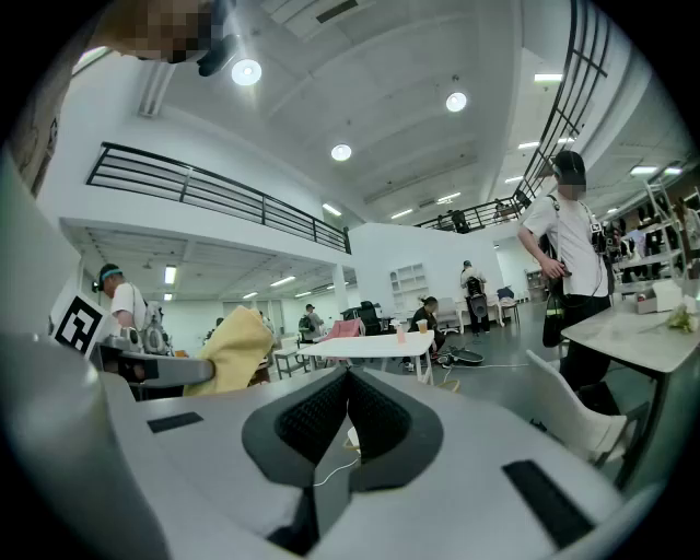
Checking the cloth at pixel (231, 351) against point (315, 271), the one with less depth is the cloth at pixel (231, 351).
